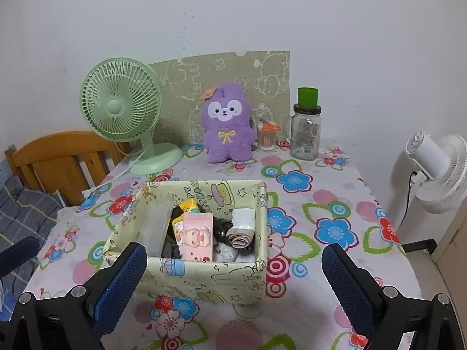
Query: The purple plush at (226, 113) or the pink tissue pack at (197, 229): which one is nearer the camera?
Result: The pink tissue pack is closest.
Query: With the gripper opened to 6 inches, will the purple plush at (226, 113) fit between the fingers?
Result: Yes.
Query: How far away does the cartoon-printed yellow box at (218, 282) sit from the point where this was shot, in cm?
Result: Around 21.8 centimeters.
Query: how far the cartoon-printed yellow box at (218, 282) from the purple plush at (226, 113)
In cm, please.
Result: approx 43.8 centimeters
